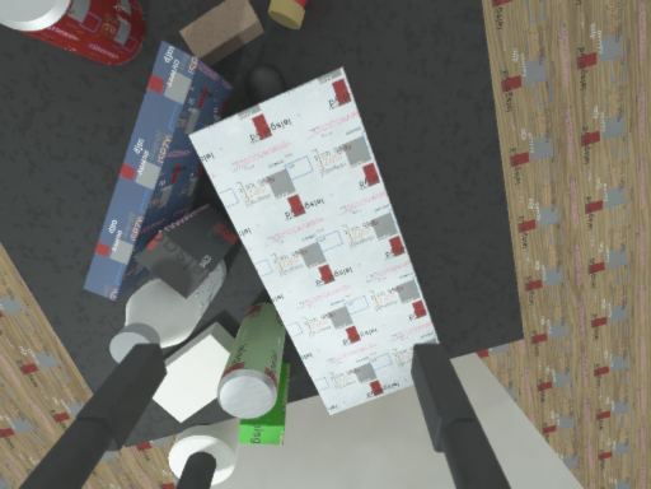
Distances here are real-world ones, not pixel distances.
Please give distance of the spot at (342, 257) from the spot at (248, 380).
13.6 cm
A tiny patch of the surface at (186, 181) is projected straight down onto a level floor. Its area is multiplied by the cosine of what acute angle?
90°
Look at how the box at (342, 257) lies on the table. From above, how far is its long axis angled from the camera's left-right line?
68°
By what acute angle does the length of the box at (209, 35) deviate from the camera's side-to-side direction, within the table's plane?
29°
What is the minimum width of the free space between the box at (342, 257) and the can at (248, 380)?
3.4 cm
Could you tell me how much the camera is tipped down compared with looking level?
73°
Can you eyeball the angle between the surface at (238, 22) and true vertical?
89°
